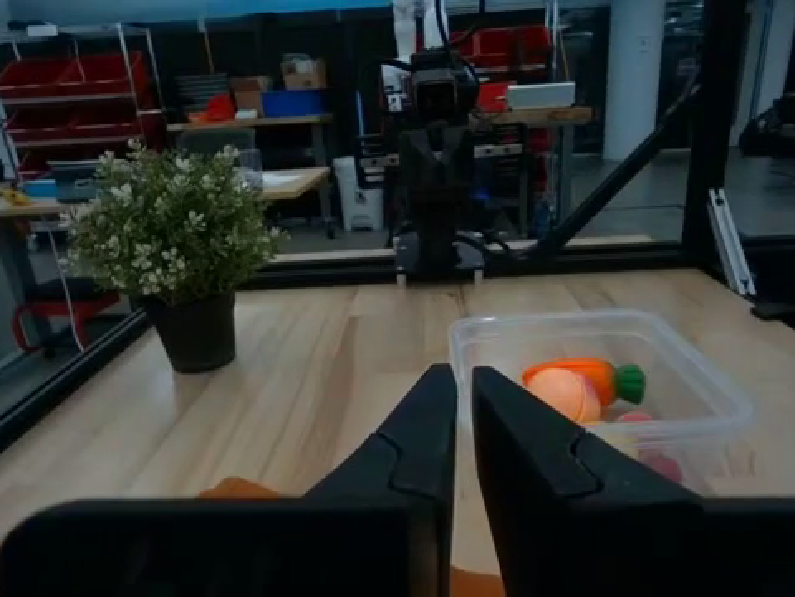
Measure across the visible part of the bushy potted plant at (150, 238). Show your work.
Physical size ≈ 16.0 cm
Opposite edges: (79, 211), (249, 276)
Size in pixels = √((249 − 79)² + (276 − 211)²) = 182 px
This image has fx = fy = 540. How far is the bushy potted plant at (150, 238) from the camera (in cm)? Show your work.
Depth = focal length × physical size / size in pixels = 540 × 16.0 / 182 = 47.5 cm
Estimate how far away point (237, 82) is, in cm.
464.9
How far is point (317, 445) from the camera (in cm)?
41.3
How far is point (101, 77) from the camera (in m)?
4.558
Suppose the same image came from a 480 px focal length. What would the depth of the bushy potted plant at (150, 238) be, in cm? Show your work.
Depth = focal length × physical size / size in pixels = 480 × 16.0 / 182 = 42.2 cm
